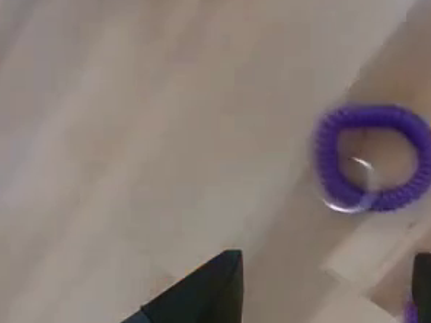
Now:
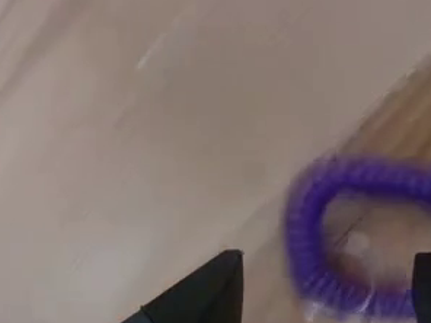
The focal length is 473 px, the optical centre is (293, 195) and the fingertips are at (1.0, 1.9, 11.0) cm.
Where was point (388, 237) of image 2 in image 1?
[380, 151]
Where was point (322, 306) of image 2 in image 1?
[347, 207]
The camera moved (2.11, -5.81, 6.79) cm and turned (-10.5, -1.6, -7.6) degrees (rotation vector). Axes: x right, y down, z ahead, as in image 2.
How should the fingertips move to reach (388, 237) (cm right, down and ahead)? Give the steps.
Match in image 1: (380, 151)
Lens distortion: small
Without the rotation = (380, 151) rotated by (10.5, 1.6, 7.6) degrees = (408, 74)
Disparity in y = 74 − 237 = -163 px
Pixels from centre = 74 − 195 = -121 px
Depth = (focal length × move down − pixels from centre × move ahead) / disparity = (473 × (-5.81) − (-121) × 6.79) / (-163) = (-2748.13 − (-821.59)) / (-163) = -1926.54 / (-163) = 11.8 cm
Right of the camera = (x − centre x) × depth / focal length = (388 − 293) × 11.8 / 473 = 2.4 cm
Down from the camera = (y − centre y) × depth / focal length = (237 − 195) × 11.8 / 473 = 1.0 cm
From the fingertips = (right, down, depth) − fingertips = (2.4, 1.0, 11.8) − (1.0, 1.9, 11.0) = (1.4, -0.9, 0.8) cm
Would closing now pinch that exact spot? maybe
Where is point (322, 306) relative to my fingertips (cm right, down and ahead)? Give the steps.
Match in image 1: (347, 207)
Lens distortion: small
Without the rotation = (347, 207) rotated by (10.5, 1.6, 7.6) degrees = (365, 128)
Disparity in y = 128 − 306 = -178 px
Pixels from centre = 128 − 195 = -67 px
Depth = (focal length × move down − pixels from centre × move ahead) / disparity = (473 × (-5.81) − (-67) × 6.79) / (-178) = (-2748.13 − (-454.93)) / (-178) = -2293.2 / (-178) = 12.9 cm
Right of the camera = (x − centre x) × depth / focal length = (322 − 293) × 12.9 / 473 = 0.8 cm
Down from the camera = (y − centre y) × depth / focal length = (306 − 195) × 12.9 / 473 = 3.0 cm
From the fingertips = (right, down, depth) − fingertips = (0.8, 3.0, 12.9) − (1.0, 1.9, 11.0) = (-0.2, 1.1, 1.9) cm
Would closing now pinch that exact spot? maybe
